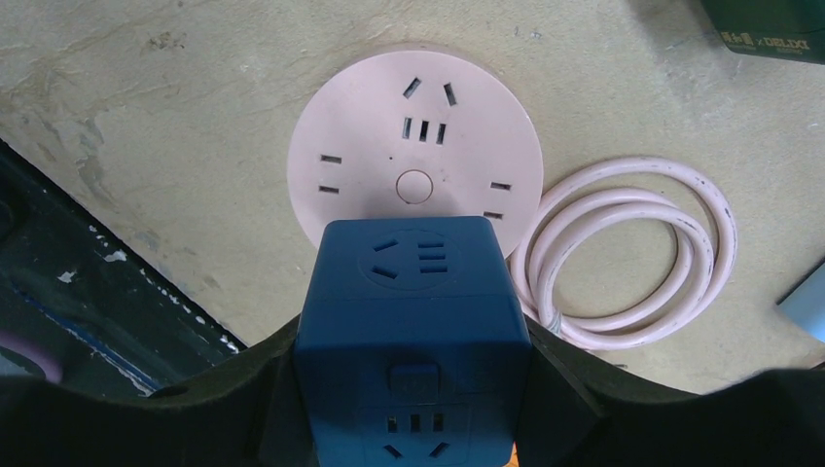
Question: If we want the light blue charger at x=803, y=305 and the round pink socket less likely to touch, which way should the light blue charger be nudged sideways in the picture, right or left?
Answer: right

Question: From the camera's view, the space between the light blue charger and the round pink socket lies on which side of the round pink socket, right or left?
Answer: right

